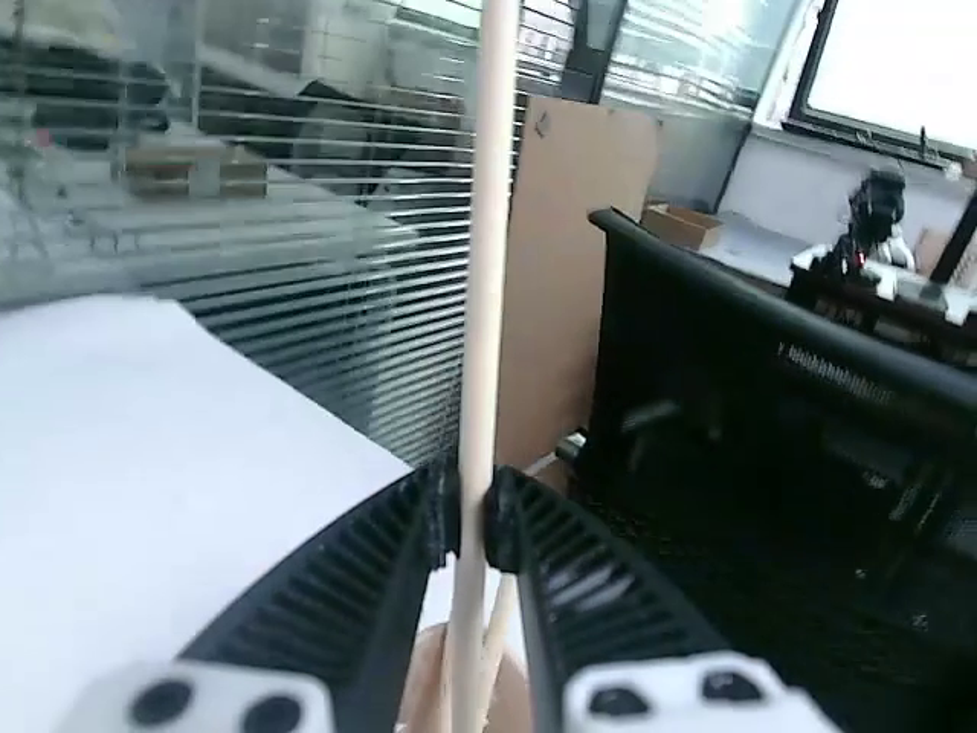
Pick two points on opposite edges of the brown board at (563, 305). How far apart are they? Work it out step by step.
Actual size ≈ 65.8 cm
Edges: (539, 457), (596, 106)
Size in the image = √((596 - 539)² + (457 - 106)²) = 356 px
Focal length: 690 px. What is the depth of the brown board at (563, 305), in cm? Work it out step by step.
Distance = focal length · actual size / size in the image = 690 · 65.8 / 356 = 127.5 cm
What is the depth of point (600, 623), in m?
0.089
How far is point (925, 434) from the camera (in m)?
0.469
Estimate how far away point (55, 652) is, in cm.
32.7
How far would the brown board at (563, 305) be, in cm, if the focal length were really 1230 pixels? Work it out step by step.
Distance = focal length · actual size / size in the image = 1230 · 65.8 / 356 = 227.3 cm
